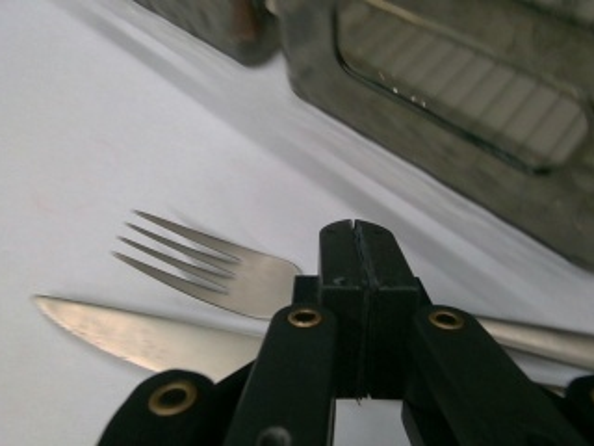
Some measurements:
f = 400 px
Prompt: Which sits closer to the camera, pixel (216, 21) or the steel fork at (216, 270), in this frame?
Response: Pretty sure it's the steel fork at (216, 270).

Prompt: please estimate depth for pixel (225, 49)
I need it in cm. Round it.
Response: Maybe 20 cm.

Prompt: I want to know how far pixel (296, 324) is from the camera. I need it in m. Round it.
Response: The camera is 0.07 m from pixel (296, 324).

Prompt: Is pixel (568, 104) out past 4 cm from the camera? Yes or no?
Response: Yes.

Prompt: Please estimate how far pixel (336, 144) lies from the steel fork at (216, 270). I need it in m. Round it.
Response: That's roughly 0.07 m.

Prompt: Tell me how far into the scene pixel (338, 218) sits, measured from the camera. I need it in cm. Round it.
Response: Looks like 15 cm.

